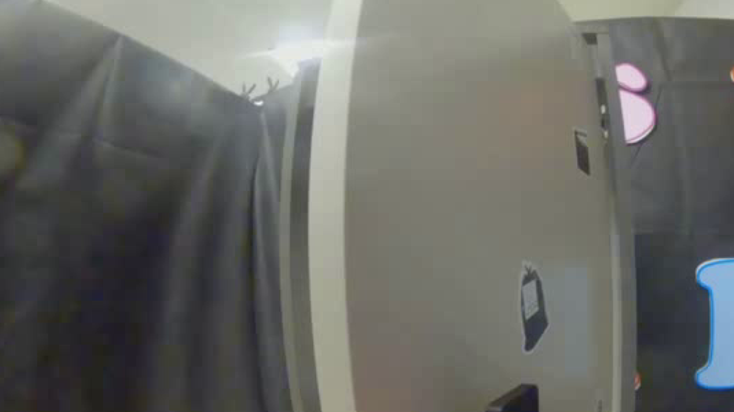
The camera's distance to the spot at 230,153 comes out to 132.3 cm.
Looking at the spot at 283,239 and the spot at 278,74, what sits nearer the lens is the spot at 283,239.
In this image, the depth of the spot at 164,279 is roughly 101.8 cm.
As far as I can tell, the spot at 719,44 is 76.5 cm from the camera.
Relative to the camera, the spot at 304,311 sits at a depth of 51.7 cm.
